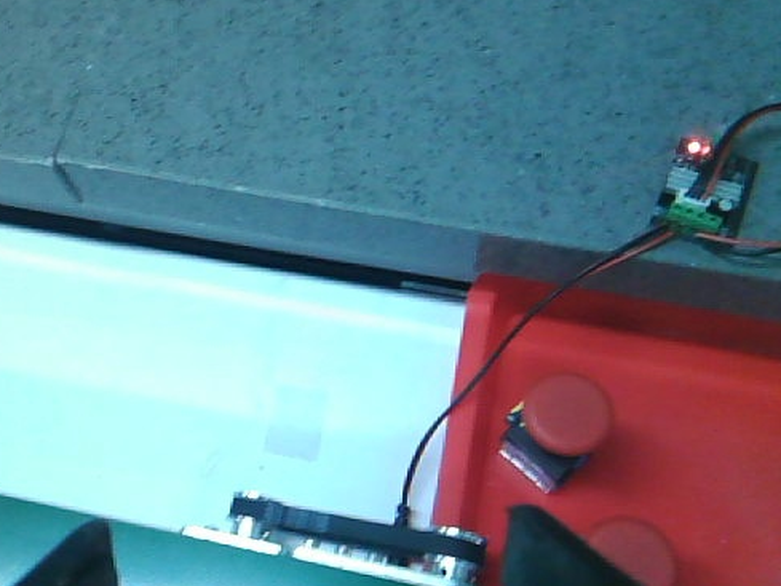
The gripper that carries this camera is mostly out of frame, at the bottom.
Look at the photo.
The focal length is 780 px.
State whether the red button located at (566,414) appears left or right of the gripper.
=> Right
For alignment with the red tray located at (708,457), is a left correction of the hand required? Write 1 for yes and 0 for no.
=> 0
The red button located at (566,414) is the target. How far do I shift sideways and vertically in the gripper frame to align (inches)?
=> Right by 4.3 inches, down by 2.8 inches
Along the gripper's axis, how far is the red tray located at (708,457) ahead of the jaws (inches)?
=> About 10.4 inches
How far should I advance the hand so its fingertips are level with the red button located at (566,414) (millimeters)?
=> About 215 millimeters
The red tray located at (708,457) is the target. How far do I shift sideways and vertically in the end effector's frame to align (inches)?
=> Right by 7.9 inches, down by 4.6 inches
